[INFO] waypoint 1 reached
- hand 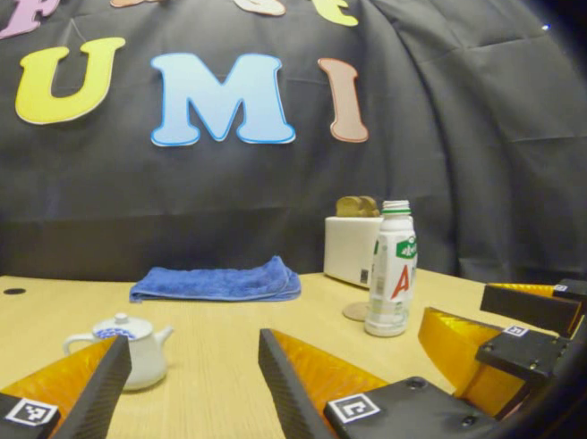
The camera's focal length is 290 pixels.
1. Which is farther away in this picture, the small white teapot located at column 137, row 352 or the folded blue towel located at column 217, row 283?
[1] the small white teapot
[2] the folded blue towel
[2] the folded blue towel
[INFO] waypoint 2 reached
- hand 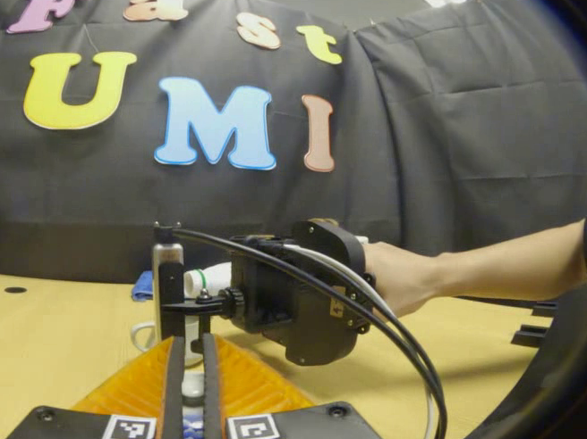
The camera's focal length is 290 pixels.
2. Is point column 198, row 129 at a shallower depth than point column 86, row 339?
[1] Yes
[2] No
[2] No
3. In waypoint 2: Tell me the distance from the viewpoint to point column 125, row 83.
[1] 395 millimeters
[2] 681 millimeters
[2] 681 millimeters
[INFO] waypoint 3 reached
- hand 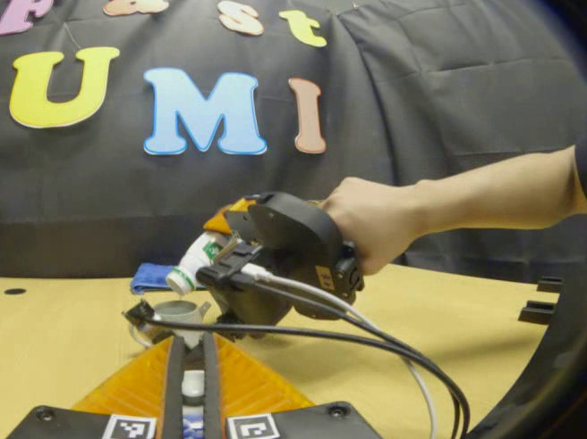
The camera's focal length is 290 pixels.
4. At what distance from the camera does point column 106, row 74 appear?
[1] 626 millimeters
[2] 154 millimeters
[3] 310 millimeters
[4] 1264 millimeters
[1] 626 millimeters
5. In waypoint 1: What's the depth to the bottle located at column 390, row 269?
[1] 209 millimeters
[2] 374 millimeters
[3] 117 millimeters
[2] 374 millimeters
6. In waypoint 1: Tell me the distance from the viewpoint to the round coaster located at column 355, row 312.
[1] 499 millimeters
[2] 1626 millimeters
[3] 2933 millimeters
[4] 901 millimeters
[1] 499 millimeters
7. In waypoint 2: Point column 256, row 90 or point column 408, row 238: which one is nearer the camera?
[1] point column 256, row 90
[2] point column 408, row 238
[1] point column 256, row 90
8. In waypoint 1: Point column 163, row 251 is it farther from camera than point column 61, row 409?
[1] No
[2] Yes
[2] Yes
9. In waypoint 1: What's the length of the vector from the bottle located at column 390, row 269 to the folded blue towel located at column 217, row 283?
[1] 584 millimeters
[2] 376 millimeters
[2] 376 millimeters
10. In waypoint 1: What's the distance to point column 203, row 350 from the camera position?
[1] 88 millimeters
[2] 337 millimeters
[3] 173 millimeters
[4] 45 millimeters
[2] 337 millimeters
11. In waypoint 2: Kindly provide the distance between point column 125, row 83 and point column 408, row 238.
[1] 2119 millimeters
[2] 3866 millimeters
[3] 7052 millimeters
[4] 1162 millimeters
[4] 1162 millimeters
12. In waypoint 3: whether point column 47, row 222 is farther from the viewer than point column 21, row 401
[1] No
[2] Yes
[2] Yes
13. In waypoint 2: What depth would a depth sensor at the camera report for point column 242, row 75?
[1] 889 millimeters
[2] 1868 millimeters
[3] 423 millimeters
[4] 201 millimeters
[1] 889 millimeters
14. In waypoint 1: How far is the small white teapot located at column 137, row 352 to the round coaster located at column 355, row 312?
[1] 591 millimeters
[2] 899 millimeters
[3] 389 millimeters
[3] 389 millimeters
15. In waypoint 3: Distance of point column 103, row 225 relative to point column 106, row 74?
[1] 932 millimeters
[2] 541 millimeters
[2] 541 millimeters
